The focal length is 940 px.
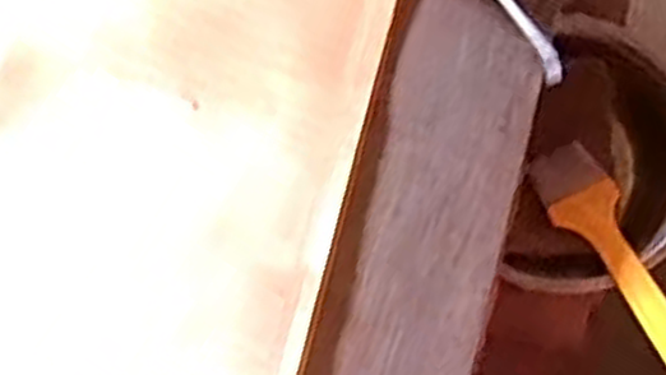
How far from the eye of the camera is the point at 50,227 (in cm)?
53.3

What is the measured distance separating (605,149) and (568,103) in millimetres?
41

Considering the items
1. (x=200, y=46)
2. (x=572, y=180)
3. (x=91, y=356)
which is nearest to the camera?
(x=91, y=356)

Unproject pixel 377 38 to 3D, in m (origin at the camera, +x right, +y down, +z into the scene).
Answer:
(0.027, -0.090, 0.566)

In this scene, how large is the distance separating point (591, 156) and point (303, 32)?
0.218 metres

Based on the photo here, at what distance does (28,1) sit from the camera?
0.574 metres

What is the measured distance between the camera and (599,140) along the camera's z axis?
64.7 centimetres

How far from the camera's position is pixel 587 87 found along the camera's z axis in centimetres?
65.6

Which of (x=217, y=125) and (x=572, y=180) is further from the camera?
(x=572, y=180)

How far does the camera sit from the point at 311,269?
533 millimetres

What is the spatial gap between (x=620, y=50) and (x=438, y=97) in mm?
172

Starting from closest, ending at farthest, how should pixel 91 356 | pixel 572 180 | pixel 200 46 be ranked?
pixel 91 356 < pixel 200 46 < pixel 572 180

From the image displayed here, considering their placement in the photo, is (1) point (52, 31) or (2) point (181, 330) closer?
(2) point (181, 330)

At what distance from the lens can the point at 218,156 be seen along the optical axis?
546 mm

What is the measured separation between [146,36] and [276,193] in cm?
12.8

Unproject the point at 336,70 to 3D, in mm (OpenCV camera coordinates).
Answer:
(2, -70, 564)

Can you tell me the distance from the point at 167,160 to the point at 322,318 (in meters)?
0.128

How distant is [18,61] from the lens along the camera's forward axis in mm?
565

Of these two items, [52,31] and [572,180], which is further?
[572,180]

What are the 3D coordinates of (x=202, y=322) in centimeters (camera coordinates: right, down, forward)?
(-7.3, 7.5, 52.0)

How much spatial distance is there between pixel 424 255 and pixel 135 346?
6.80 inches

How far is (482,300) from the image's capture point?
553 millimetres

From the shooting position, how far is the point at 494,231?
0.559m
